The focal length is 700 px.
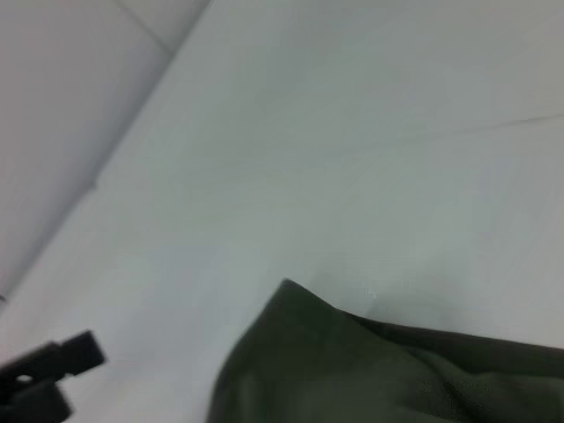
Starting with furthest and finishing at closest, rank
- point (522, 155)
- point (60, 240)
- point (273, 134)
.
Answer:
1. point (60, 240)
2. point (273, 134)
3. point (522, 155)

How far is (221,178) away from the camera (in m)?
0.629

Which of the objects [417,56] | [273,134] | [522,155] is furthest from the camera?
[273,134]

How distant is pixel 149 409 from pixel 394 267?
198mm

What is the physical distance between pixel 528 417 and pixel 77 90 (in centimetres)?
73.4

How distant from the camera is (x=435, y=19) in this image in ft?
1.814

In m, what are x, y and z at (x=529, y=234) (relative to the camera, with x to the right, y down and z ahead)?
(0.124, 0.012, 0.356)

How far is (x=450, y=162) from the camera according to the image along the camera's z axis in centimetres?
43.2

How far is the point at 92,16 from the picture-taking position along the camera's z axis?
89.6 centimetres

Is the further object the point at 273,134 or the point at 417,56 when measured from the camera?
the point at 273,134

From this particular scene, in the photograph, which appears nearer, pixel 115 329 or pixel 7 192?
pixel 115 329

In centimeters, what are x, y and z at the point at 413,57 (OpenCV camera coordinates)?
(9.9, -11.7, 53.9)

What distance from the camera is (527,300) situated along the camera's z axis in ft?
1.091

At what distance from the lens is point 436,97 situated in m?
0.486

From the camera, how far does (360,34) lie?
62.3cm

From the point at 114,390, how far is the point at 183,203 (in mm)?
192

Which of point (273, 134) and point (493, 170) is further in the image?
point (273, 134)

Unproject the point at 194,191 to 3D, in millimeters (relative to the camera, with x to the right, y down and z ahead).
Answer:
(-81, -18, 650)

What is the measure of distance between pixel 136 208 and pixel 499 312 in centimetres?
45.5

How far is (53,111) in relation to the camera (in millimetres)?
857

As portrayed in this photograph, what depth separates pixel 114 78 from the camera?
3.001ft

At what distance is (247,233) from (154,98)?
41.9cm

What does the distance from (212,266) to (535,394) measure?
11.94 inches
